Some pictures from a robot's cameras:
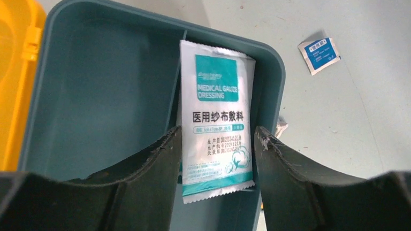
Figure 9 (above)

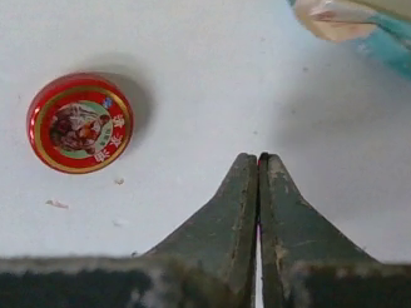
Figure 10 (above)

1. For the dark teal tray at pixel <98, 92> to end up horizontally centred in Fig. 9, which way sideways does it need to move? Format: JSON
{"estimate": "right"}
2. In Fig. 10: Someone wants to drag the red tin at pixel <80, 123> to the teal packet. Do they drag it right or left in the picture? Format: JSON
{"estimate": "right"}
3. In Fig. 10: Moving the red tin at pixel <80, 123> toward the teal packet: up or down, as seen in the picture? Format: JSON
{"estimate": "up"}
